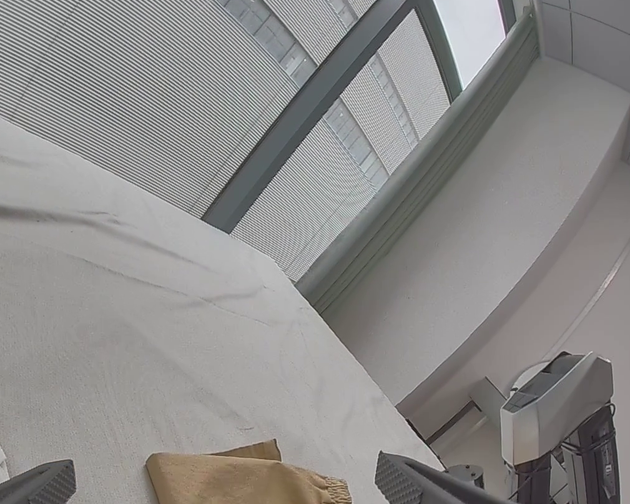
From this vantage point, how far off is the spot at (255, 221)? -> 5.2 ft.
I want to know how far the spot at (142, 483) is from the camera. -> 0.7 ft.
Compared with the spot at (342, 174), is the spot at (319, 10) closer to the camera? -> Yes.
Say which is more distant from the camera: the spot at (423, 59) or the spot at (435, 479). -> The spot at (423, 59).
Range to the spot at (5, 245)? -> 1.0 ft.
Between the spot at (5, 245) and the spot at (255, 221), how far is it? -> 4.3 ft.
